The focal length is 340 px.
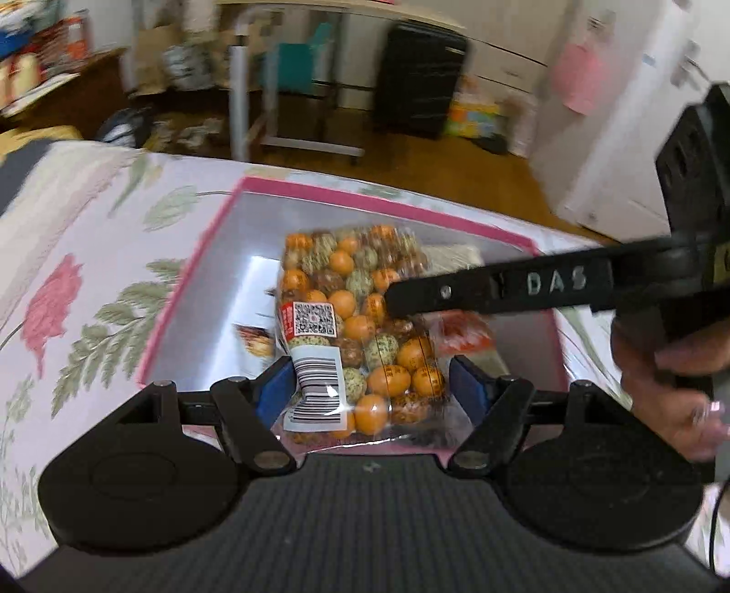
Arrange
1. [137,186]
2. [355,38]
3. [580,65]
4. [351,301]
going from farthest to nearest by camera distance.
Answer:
[355,38], [580,65], [137,186], [351,301]

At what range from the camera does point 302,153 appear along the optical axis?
1.241 meters

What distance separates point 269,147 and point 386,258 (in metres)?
1.224

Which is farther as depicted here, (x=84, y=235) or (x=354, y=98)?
(x=354, y=98)

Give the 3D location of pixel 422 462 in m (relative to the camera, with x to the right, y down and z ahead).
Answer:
(0.011, 0.037, 0.061)

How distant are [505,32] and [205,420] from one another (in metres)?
1.799

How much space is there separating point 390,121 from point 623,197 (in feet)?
3.649

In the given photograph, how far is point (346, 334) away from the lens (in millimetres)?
151

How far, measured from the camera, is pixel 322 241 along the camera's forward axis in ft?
0.618

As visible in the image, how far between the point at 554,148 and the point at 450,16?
778 millimetres

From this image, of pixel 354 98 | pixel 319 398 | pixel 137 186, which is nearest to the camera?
pixel 319 398

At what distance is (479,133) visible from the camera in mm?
1580

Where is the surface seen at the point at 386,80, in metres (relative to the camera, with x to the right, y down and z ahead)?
(0.072, -0.853, 1.263)

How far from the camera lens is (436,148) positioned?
1468 mm

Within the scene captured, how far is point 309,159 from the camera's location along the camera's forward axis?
48.35 inches

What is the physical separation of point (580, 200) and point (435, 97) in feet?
2.531

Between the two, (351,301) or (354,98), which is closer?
(351,301)

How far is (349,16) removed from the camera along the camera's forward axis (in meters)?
1.145

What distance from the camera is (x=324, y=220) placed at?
1.036 ft

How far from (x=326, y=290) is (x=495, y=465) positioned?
0.408ft

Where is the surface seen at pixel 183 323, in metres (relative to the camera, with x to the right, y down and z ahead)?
(-0.136, 0.031, 0.223)

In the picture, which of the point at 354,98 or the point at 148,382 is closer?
the point at 148,382

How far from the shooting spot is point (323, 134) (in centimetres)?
124.9
